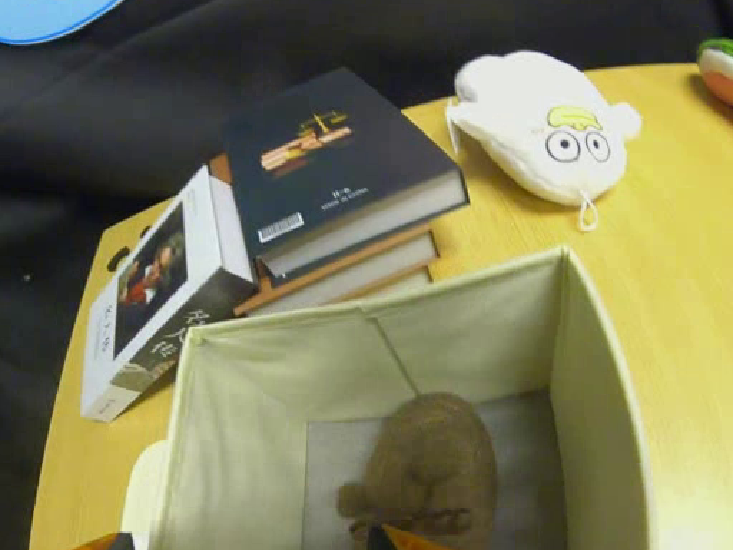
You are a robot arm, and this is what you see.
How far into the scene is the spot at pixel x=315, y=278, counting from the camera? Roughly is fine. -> 35 centimeters.
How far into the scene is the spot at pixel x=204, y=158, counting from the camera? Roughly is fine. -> 69 centimeters.
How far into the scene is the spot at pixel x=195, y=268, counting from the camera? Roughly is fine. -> 36 centimeters.
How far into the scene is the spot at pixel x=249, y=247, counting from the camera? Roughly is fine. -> 34 centimeters.
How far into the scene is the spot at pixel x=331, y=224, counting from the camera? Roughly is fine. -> 33 centimeters.
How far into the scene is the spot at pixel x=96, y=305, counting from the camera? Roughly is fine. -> 50 centimeters.
